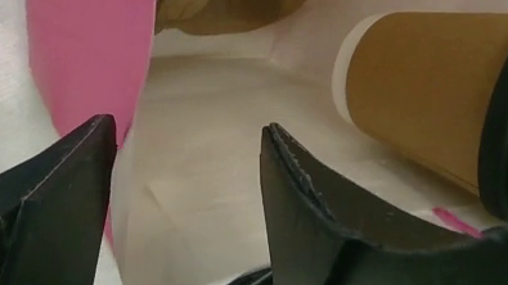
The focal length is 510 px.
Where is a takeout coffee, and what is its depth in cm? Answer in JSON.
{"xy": [498, 102], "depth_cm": 16.9}
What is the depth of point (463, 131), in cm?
18.5
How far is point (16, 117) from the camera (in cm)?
36.6
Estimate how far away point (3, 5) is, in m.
0.373
